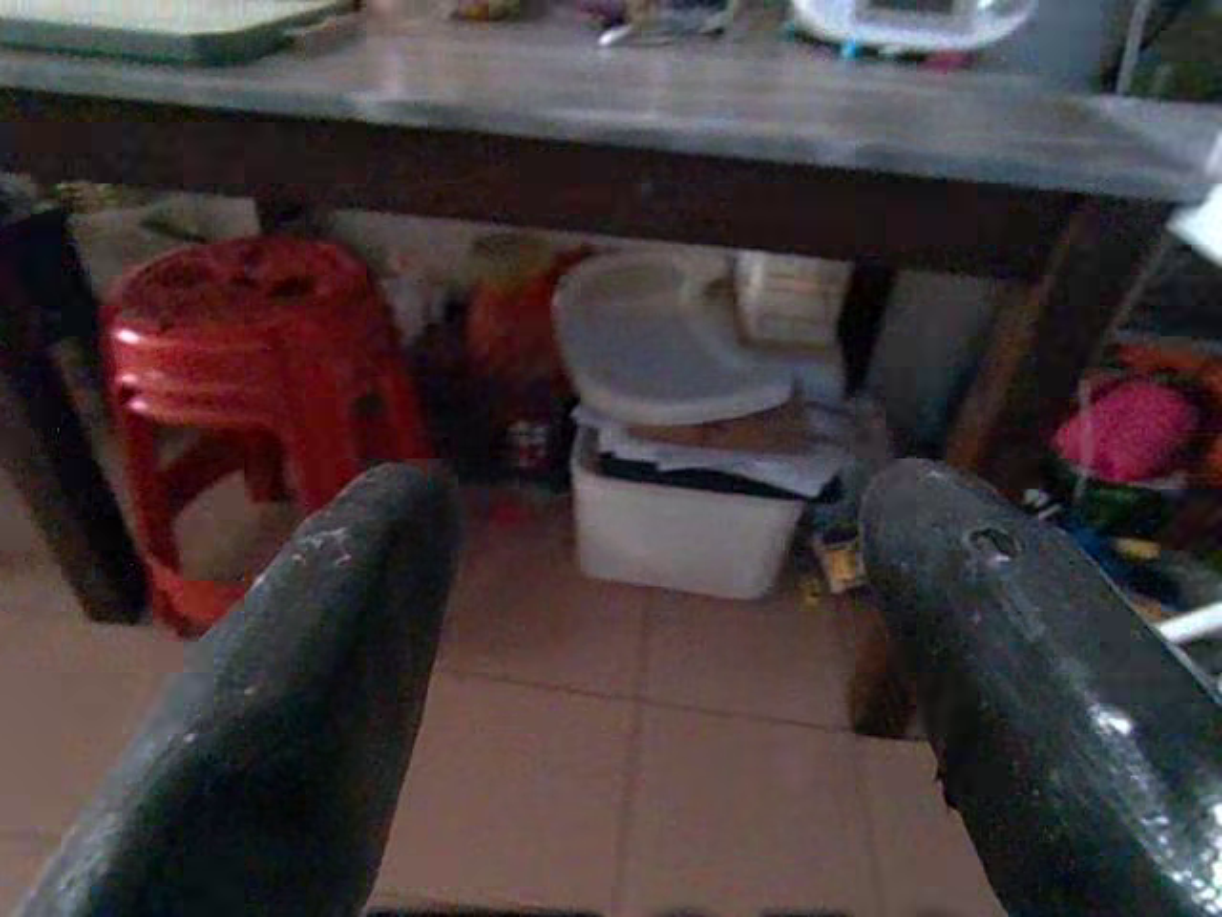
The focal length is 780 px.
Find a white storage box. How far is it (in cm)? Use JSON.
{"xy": [663, 535], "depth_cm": 99.5}
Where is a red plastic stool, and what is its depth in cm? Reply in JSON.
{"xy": [256, 342], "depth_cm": 73.7}
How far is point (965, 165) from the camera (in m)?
0.507
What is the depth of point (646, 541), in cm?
100.5
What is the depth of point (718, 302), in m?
1.150
